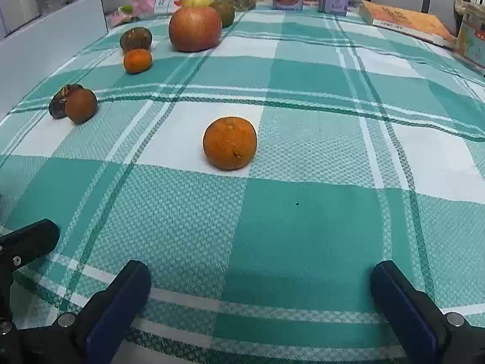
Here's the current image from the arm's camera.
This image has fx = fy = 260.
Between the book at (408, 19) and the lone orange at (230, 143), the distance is 56.4 centimeters.
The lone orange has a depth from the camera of 14.2 centimeters.
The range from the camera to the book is 42.0 centimeters.
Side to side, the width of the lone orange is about 3.2 centimeters.
